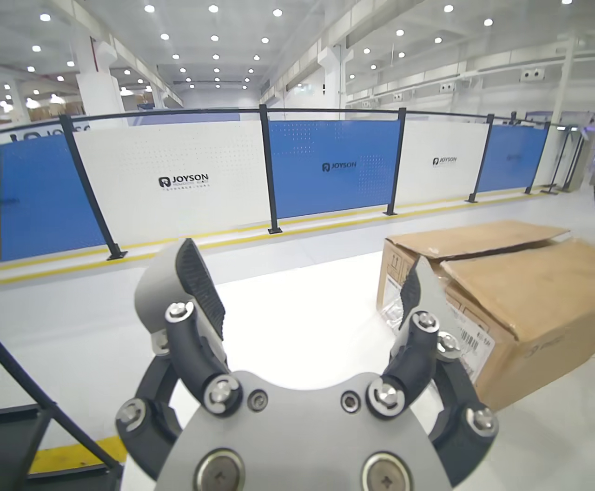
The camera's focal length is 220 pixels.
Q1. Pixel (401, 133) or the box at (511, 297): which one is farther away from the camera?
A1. pixel (401, 133)

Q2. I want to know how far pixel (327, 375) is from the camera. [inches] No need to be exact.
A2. 13

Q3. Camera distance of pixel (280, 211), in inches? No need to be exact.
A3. 92

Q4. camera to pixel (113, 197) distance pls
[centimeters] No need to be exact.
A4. 182

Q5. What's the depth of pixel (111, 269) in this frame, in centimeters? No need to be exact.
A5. 178

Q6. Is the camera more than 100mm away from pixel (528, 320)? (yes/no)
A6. yes

